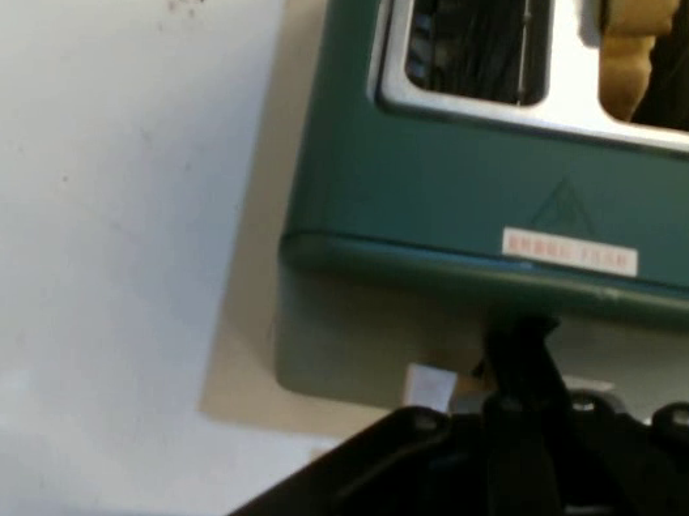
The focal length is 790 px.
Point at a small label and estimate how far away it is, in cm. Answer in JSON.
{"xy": [571, 250], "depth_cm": 17.2}
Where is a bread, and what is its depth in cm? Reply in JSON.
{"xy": [636, 8], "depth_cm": 18.5}
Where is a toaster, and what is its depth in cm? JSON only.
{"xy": [415, 192], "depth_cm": 17.4}
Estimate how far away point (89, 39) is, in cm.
36.8
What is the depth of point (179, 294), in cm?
32.5
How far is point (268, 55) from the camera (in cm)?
37.5
